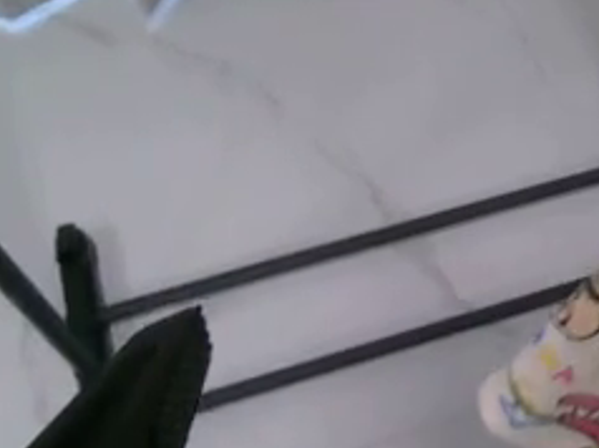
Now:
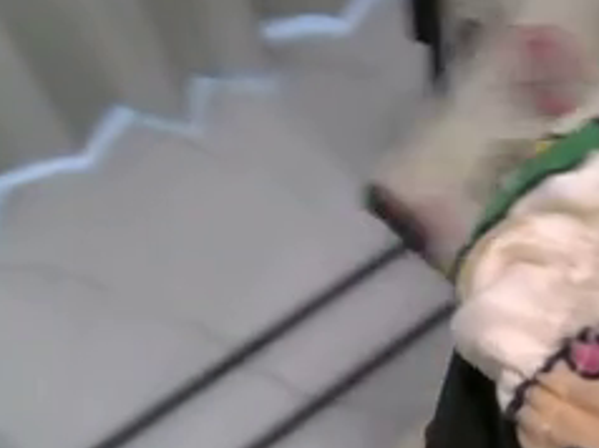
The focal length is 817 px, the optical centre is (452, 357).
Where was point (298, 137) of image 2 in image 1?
[549, 4]
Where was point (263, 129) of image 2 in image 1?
out of view
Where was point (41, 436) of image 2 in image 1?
[149, 248]
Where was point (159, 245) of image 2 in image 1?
[352, 77]
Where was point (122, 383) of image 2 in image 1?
[258, 219]
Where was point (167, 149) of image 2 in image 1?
out of view
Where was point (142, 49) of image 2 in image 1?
out of view
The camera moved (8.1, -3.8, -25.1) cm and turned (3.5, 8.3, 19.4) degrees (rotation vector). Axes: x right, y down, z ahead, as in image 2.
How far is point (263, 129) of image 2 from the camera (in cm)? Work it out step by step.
In image 1: out of view, so can't triangulate
Depth by eye ≈ 148.4 cm
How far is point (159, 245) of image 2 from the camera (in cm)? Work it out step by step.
In image 1: (352, 77)
Lens distortion: small
Corrected for the turn = (352, 77) rotated by (-3.5, -8.3, -19.4) degrees = (152, 191)
Disparity in y = 191 - 245 = -54 px
Pixels from centre = 191 - 357 = -166 px
Depth = (focal length × move down - pixels from centre × move ahead) / disparity = (817 × (-3.8) - (-166) × (-25.1)) / (-54) = (-3104.6 - 4166.6) / (-54) = -7271.2 / (-54) = 134.7 cm
